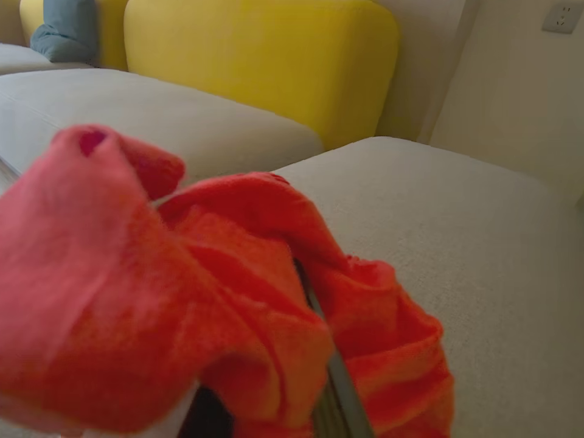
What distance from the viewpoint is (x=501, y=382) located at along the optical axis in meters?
0.209

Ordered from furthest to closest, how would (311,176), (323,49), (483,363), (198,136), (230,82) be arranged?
(230,82) > (323,49) > (198,136) > (311,176) > (483,363)

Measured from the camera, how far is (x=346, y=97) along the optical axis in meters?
0.733

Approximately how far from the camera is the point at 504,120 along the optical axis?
0.970 meters

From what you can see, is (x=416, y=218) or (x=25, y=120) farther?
(x=25, y=120)

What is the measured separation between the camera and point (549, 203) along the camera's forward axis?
498mm

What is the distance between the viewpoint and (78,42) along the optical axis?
3.573ft

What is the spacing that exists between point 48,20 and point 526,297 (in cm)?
174.3

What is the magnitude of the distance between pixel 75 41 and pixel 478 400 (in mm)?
1537

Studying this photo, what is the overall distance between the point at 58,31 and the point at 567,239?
1.679 metres

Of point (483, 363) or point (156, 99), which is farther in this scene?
point (156, 99)

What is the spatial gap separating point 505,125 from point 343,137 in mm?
578

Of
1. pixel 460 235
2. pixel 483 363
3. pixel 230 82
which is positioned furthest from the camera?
pixel 230 82

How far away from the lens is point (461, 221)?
1.298 ft

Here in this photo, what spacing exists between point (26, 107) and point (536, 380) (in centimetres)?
101.5

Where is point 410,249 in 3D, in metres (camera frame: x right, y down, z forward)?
(0.125, 0.032, 0.326)

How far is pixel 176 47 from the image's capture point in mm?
977

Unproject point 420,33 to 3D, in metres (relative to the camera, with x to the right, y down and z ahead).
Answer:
(0.335, -0.486, 0.790)

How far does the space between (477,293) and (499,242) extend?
118 mm

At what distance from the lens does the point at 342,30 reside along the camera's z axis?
68.6cm

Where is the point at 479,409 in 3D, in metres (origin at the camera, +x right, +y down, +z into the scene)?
(0.117, 0.119, 0.190)

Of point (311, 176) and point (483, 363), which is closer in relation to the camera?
point (483, 363)

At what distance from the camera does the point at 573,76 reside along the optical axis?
2.786 ft
